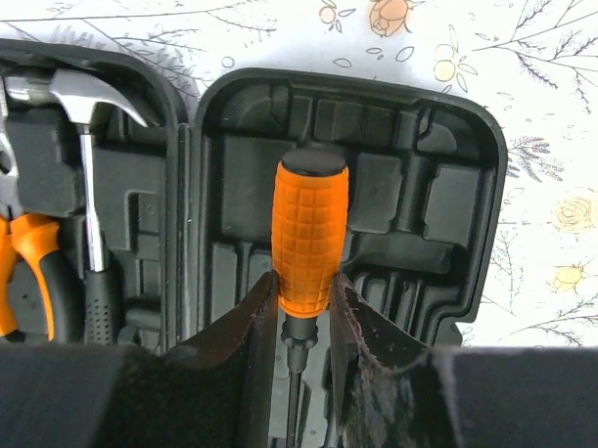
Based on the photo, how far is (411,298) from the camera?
200 mm

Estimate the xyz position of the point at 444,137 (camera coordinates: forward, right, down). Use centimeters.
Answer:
(19.0, 7.3, -4.3)

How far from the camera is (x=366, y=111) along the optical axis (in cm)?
19.1

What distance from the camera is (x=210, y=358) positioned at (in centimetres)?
6.6

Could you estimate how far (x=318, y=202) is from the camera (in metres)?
0.125

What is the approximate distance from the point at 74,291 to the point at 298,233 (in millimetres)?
168

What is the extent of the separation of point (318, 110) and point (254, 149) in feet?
0.123

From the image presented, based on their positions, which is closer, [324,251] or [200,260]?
[324,251]

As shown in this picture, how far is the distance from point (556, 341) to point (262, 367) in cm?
20.9

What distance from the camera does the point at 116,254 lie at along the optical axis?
226 mm

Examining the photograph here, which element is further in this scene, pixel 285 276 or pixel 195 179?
pixel 195 179

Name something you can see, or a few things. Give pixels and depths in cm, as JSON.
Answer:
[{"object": "orange-handled screwdriver", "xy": [311, 233], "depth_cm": 13.0}]

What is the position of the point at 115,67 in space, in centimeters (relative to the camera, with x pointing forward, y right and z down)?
(17.7, -8.4, -7.2)

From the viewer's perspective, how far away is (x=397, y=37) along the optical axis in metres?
0.188

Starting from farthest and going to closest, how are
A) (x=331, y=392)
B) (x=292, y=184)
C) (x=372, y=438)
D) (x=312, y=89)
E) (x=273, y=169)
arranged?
(x=331, y=392)
(x=273, y=169)
(x=312, y=89)
(x=292, y=184)
(x=372, y=438)

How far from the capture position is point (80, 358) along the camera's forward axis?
0.110ft

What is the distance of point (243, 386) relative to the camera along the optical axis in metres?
0.070

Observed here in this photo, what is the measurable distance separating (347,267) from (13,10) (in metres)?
0.222
